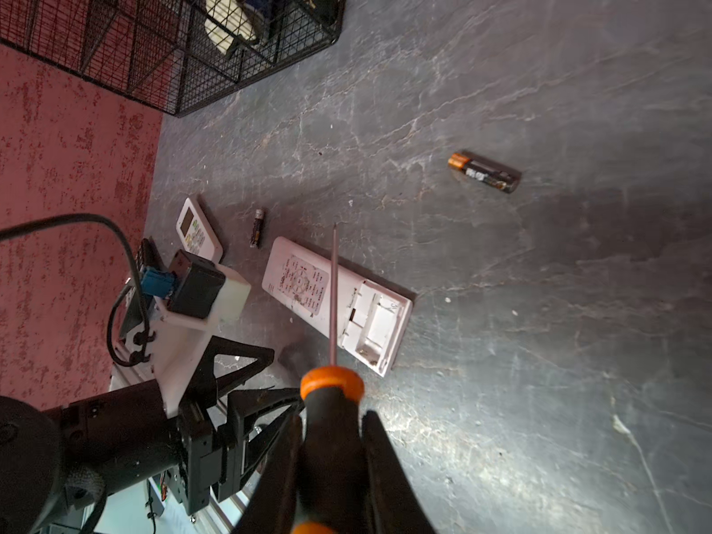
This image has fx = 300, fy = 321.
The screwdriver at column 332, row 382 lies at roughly 0.09 m from the camera.
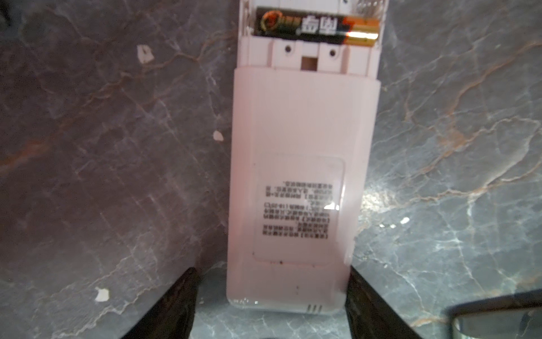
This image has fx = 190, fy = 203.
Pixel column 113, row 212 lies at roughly 0.09 m from the camera.
